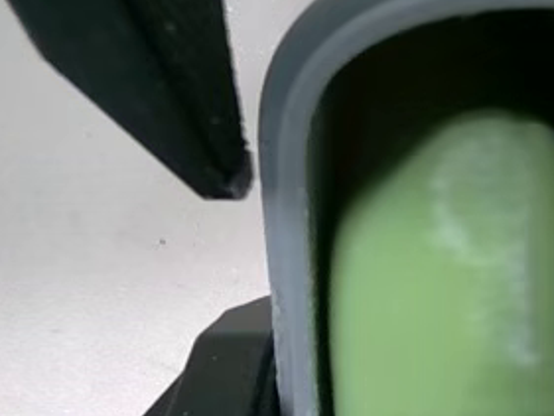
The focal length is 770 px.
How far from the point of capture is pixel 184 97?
0.06 m

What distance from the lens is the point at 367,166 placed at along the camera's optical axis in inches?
2.43

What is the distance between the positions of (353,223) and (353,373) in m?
0.01

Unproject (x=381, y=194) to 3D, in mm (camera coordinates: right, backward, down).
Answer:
(8, -60, -1)

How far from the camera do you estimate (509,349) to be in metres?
0.05

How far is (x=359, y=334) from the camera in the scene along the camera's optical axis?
60 millimetres

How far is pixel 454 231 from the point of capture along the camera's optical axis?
2.15 inches

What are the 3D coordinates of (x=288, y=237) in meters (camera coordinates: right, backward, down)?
(0.001, -0.062, 0.002)

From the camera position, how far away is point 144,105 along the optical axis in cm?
6.3

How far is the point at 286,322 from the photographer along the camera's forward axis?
2.49 inches

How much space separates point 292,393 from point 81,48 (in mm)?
32

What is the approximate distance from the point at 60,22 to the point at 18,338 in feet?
0.36

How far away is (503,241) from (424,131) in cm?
1.1

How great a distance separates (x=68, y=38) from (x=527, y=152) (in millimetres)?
35

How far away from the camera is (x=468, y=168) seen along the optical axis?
5.6cm

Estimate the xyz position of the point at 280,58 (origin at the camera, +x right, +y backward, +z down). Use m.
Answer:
(0.000, -0.061, -0.012)

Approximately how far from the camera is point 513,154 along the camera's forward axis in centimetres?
5.5
